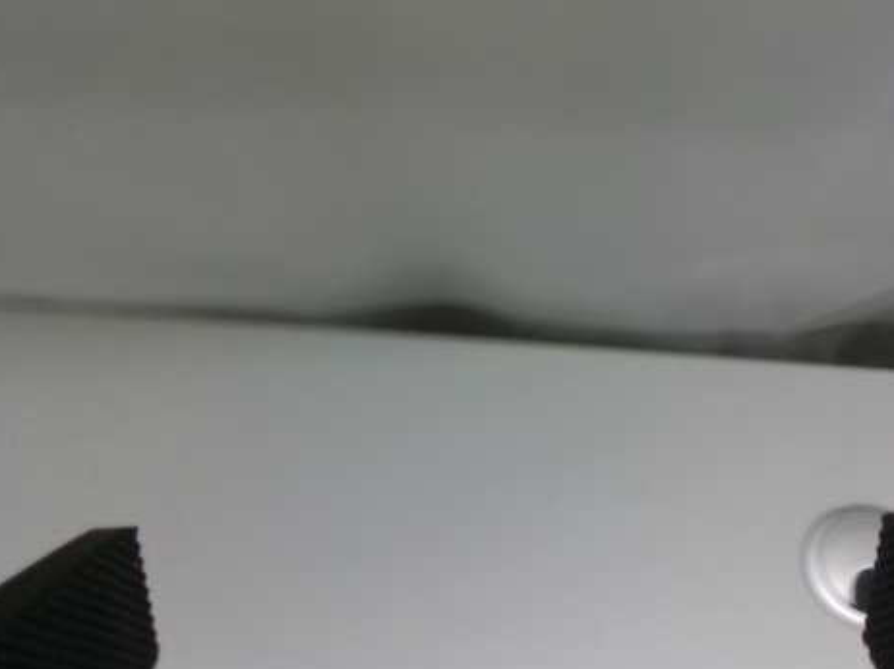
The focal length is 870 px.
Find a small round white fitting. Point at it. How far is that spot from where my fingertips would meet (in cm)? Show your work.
Where the fingertips would meet: pixel (526, 588), depth ≈ 11.9 cm
Small round white fitting: pixel (848, 561), depth ≈ 39.0 cm
Forward = object depth - fingertip depth = 39.0 - 11.9 = 27.1 cm
Right of the fingertips ≈ 15.9 cm
Down from the fingertips ≈ 6.1 cm
Total distance = sqrt(forward^2 + right^2 + down^2) = sqrt(27.1^2 + 15.9^2 + 6.1^2) = 32.0 cm
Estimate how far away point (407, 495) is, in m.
0.413
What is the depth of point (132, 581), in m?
0.112
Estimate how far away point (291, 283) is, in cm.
45.3
